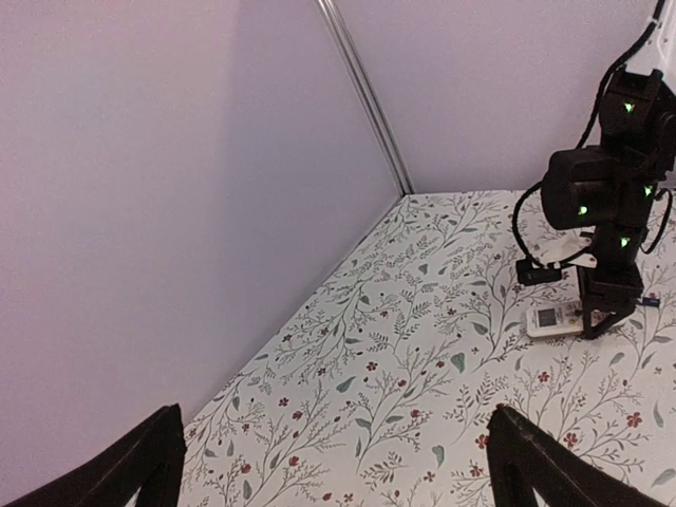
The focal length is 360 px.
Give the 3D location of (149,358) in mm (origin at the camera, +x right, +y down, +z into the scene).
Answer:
(-293, 173, 501)

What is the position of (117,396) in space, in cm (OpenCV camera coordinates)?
(-33.8, 23.0, 46.0)

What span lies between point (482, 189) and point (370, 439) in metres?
0.658

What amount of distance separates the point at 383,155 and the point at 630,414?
0.788 metres

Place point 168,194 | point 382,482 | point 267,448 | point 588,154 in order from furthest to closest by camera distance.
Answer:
point 168,194
point 267,448
point 382,482
point 588,154

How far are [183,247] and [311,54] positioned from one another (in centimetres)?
50.0

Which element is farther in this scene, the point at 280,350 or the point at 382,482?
the point at 280,350

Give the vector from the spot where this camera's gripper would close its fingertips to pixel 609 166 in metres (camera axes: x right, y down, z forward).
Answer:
(0.240, -0.124, 0.153)

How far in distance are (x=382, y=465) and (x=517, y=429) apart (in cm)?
34.2

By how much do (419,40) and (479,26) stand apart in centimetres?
14.2

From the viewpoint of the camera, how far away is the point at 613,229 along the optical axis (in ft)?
0.938

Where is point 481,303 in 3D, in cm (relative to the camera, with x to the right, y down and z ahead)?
(21.5, 8.1, 49.8)

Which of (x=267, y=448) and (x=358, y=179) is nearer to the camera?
(x=267, y=448)

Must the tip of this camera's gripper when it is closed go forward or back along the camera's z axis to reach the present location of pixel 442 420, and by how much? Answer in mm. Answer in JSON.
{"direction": "forward", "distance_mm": 278}

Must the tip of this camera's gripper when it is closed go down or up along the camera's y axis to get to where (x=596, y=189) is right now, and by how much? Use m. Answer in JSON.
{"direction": "up", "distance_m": 0.103}

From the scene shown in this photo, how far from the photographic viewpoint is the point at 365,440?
1.287ft

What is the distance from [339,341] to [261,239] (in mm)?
234

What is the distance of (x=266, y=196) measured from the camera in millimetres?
655

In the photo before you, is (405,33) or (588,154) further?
(405,33)

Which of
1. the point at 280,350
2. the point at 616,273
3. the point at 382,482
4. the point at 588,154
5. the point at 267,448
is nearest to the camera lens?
the point at 588,154

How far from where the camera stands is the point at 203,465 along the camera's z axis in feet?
1.457

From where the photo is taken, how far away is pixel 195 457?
1.512 feet

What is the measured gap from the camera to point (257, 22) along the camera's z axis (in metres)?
0.613

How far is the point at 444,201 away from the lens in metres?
0.808

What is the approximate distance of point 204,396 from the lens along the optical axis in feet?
1.865

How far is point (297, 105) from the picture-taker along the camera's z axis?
700 millimetres

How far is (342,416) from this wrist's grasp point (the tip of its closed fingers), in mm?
384
